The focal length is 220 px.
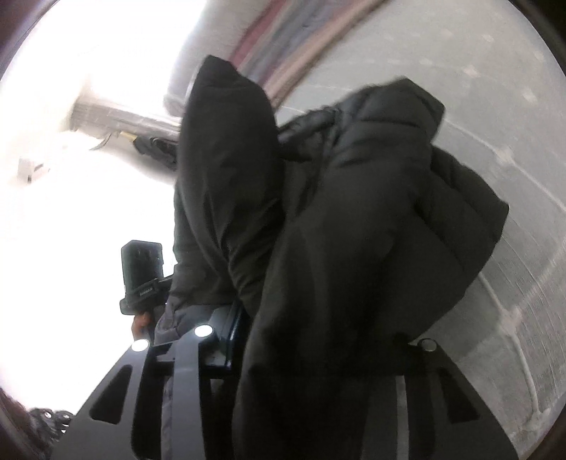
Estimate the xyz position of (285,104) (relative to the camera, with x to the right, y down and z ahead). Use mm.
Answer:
(2, -463, 631)

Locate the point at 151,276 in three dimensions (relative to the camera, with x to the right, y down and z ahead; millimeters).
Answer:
(-163, 41, 231)

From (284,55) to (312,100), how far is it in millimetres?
182

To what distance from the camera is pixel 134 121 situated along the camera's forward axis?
2.053 meters

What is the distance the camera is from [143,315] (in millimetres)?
221

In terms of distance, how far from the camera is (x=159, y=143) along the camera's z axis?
221.1 centimetres

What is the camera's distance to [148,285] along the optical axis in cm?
21.8

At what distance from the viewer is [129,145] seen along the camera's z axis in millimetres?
2169

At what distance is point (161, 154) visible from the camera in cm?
228.2

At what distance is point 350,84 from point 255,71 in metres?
0.321

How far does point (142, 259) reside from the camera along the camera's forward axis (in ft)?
0.738

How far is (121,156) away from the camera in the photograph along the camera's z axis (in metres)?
1.989

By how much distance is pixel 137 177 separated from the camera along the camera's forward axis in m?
2.018

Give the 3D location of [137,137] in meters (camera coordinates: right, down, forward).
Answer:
(-1.900, -1.349, 2.108)
